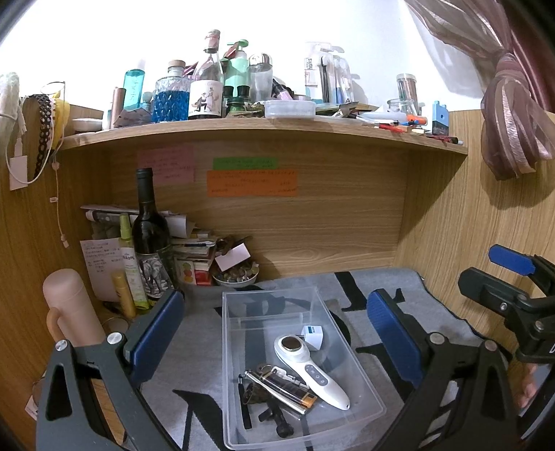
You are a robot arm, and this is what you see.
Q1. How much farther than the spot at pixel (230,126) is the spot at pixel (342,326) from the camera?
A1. ~0.116 m.

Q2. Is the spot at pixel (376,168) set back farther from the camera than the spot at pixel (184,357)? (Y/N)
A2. Y.

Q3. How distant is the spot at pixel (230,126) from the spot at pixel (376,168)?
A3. ~0.415 m.

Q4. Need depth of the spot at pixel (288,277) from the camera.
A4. ~0.532 m.

